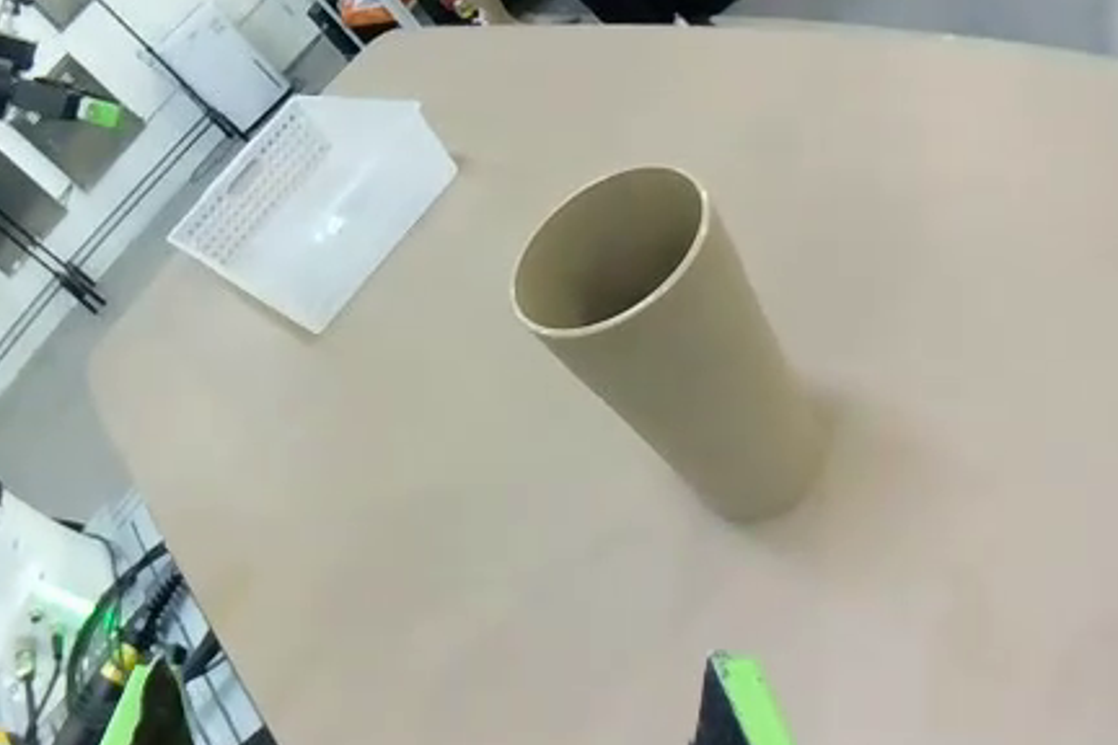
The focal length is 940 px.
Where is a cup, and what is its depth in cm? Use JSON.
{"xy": [671, 342], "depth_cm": 32.8}
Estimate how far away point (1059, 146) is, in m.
0.42
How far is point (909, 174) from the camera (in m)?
0.48
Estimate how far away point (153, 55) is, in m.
3.76
